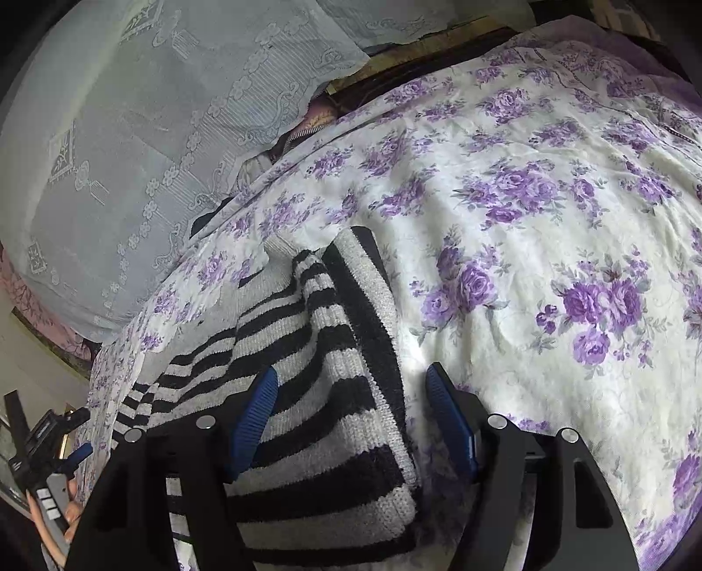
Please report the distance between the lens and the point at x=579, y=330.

0.076 metres

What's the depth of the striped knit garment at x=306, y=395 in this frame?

0.112 metres

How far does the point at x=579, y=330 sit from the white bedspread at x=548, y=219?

0.070 metres

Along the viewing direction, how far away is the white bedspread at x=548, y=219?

0.114 metres

